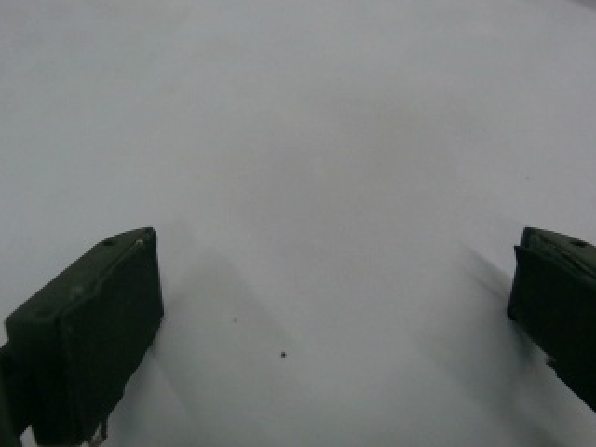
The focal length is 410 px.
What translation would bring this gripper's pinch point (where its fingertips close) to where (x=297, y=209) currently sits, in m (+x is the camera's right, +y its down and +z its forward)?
(-0.009, -0.010, 0.001)

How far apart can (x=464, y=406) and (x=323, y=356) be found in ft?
0.109

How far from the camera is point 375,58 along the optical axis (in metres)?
0.140

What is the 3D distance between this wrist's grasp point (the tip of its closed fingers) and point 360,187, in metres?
0.019

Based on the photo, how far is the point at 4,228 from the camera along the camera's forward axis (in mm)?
112

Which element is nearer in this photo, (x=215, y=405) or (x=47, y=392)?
(x=47, y=392)

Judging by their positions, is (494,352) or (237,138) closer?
(494,352)

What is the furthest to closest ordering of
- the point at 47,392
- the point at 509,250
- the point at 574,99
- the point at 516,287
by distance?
the point at 574,99 > the point at 509,250 > the point at 516,287 > the point at 47,392

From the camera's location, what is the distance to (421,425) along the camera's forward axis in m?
0.088

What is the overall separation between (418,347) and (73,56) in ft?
0.484

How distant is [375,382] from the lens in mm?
92

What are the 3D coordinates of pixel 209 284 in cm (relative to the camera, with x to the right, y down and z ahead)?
(-2.3, 1.5, 10.3)

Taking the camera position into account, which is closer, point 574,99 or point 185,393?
point 185,393

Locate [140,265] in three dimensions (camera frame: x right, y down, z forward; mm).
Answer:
(-31, 8, 79)

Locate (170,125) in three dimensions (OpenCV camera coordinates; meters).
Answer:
(-0.040, -0.031, 0.127)

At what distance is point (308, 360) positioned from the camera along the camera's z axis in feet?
0.310

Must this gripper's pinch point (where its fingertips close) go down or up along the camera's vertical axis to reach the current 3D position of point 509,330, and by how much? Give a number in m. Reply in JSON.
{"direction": "down", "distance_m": 0.019}

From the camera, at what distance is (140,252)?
79mm

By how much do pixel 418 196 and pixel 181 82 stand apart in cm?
8.6

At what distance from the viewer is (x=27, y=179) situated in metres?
0.119

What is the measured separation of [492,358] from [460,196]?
0.044 meters

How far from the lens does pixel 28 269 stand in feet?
0.348

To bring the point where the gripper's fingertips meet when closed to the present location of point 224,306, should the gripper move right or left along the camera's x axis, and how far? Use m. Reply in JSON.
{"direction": "left", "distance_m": 0.027}

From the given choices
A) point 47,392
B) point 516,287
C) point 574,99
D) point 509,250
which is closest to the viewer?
point 47,392

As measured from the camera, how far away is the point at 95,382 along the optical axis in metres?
0.065

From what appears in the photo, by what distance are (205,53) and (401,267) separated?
100 millimetres

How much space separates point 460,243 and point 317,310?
0.139 feet
